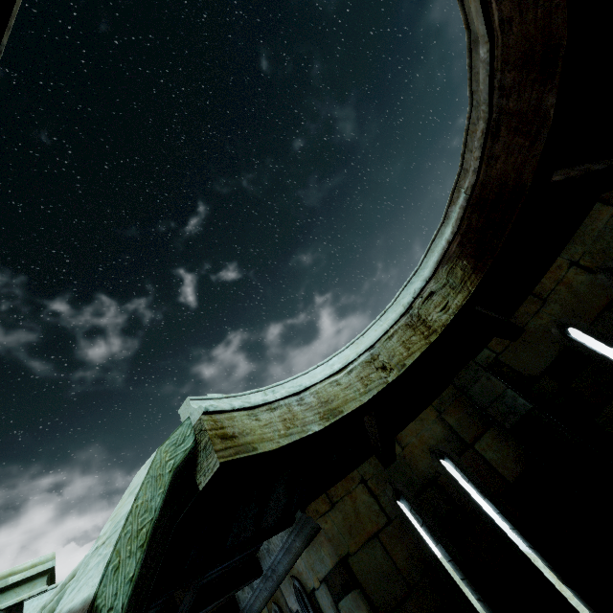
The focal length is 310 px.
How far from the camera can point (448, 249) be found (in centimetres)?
293

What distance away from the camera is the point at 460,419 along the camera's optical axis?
4949 millimetres

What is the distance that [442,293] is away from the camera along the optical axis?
2969mm

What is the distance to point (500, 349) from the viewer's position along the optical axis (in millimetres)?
4957

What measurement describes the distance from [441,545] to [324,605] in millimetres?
1886

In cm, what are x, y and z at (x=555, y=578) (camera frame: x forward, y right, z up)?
(2769, 2245, -2453)

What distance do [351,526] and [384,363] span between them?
117 inches

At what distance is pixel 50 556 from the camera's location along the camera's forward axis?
3109 millimetres

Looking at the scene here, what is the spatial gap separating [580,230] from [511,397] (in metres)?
2.56

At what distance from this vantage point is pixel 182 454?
2.13 m

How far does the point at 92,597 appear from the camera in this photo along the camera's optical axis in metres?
1.19

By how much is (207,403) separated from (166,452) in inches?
20.8

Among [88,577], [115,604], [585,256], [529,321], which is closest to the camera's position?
[115,604]

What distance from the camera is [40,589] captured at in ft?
9.63

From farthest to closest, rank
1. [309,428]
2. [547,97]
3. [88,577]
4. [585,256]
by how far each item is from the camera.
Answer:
[585,256] > [309,428] > [547,97] > [88,577]

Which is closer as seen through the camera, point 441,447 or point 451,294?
point 451,294

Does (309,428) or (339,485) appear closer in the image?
(309,428)

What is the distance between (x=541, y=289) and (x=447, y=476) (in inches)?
125

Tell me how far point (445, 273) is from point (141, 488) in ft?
9.59

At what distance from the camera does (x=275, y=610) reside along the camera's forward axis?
5277 mm

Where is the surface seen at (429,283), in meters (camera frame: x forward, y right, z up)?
(3.07, 1.23, 0.23)

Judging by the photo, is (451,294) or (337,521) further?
(337,521)

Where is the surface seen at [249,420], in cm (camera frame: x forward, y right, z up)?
(252, -47, -94)
